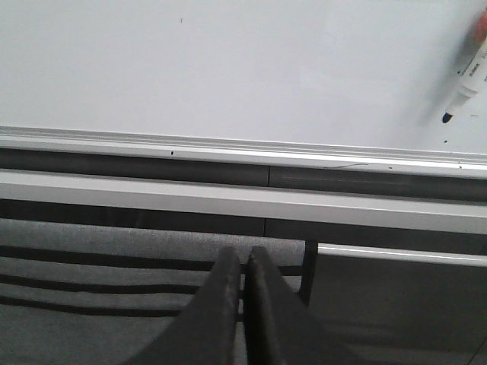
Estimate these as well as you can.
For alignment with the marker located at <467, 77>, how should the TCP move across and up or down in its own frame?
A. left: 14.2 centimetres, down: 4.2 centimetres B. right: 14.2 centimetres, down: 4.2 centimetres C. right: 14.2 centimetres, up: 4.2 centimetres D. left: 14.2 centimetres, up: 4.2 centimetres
C
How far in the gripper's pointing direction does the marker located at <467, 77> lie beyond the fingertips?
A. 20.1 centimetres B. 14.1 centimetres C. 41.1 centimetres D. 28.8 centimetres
B
